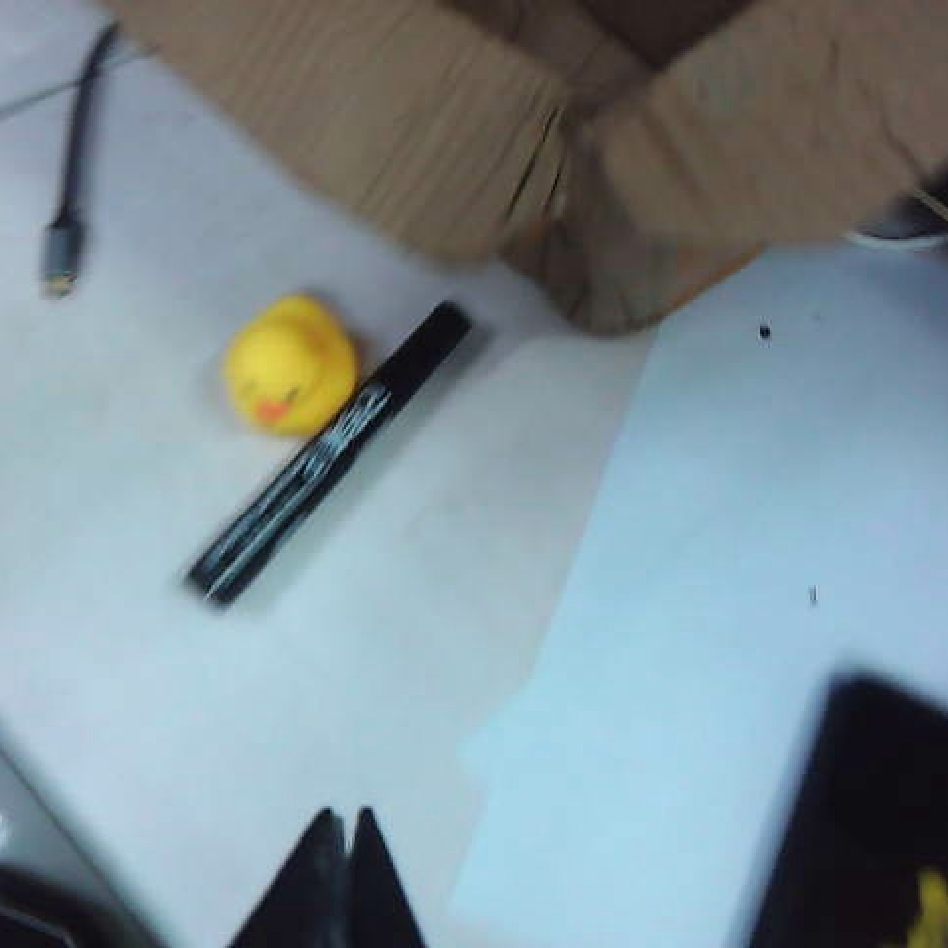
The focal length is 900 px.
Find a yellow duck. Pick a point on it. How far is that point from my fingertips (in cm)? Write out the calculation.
Where the fingertips would meet: at (352, 821), depth: about 9.6 cm
Yellow duck: at (291, 366), depth: about 28.7 cm
Forward = object depth - fingertip depth = 28.7 - 9.6 = 19.1 cm
Right of the fingertips: about -3.7 cm
Down from the fingertips: about -7.1 cm
Total distance = sqrt(forward^2 + right^2 + down^2) = sqrt(19.1^2 + (-3.7)^2 + (-7.1)^2) = 20.7 cm
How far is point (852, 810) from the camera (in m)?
0.268
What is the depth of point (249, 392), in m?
0.296
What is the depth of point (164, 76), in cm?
38.6
